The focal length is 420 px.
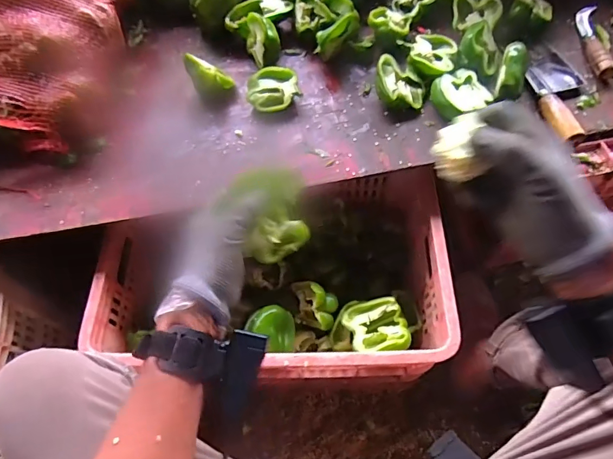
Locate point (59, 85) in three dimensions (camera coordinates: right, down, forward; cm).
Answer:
(-36.2, -21.1, 61.7)

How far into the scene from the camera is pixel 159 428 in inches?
12.05

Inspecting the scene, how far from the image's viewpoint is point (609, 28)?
28.64 inches

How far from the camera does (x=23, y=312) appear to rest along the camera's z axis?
0.673 metres

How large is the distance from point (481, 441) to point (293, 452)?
335 millimetres

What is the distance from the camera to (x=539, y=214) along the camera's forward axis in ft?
0.950

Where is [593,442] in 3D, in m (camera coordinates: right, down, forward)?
(0.261, 0.194, 0.382)

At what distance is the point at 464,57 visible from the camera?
661 millimetres

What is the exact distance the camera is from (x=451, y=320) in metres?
0.564

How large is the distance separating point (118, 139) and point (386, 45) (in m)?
0.467

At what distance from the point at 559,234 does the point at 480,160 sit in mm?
75

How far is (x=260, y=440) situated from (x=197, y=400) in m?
0.491

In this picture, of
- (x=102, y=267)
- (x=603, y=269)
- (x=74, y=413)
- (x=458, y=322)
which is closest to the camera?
(x=603, y=269)

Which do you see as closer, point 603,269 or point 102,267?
point 603,269

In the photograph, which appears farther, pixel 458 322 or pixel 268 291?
pixel 268 291

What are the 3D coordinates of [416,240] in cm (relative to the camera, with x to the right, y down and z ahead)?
(19.1, 1.9, 72.9)

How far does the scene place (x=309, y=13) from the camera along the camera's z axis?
712mm

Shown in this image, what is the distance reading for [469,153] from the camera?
0.971 feet

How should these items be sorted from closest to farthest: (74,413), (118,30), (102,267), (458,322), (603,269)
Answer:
(603,269)
(74,413)
(458,322)
(102,267)
(118,30)

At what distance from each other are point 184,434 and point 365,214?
0.559 metres

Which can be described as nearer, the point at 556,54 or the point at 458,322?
the point at 458,322

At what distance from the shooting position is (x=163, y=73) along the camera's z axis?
720 mm

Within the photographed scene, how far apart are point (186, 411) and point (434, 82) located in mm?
564
